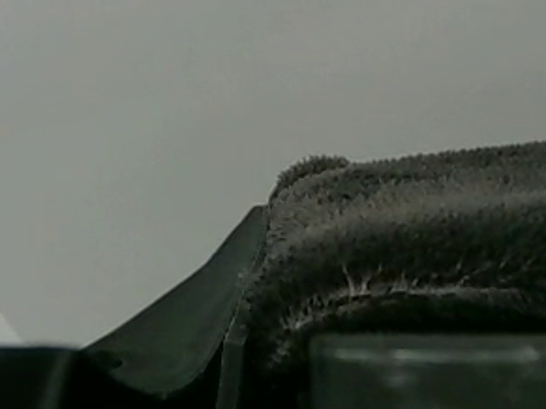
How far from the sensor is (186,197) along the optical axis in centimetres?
49.4

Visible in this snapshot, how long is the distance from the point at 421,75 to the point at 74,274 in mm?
270

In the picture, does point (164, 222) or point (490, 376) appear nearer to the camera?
point (490, 376)

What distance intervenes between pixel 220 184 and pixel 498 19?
207 millimetres

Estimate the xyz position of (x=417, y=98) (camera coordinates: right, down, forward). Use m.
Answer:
(0.092, -0.068, 0.468)

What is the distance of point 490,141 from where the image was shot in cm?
48.2

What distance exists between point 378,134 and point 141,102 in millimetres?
152

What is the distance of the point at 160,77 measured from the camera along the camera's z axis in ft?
1.494

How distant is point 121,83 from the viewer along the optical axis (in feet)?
1.495

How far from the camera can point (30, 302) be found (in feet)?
1.705

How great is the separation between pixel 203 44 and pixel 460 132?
0.177 m

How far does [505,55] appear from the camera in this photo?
455 millimetres

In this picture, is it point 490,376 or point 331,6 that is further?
point 331,6

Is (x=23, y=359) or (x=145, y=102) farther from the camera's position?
(x=145, y=102)

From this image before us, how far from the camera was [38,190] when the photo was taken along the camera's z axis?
1.599ft

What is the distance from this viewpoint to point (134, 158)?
47.9 centimetres

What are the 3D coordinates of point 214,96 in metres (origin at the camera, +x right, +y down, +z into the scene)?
(-0.037, -0.068, 0.462)

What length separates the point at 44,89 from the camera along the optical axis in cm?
45.6

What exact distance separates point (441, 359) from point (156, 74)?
436 mm

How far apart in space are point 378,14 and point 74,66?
188 millimetres

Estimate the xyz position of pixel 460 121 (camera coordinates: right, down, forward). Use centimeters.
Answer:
(12.2, -5.5, 47.6)
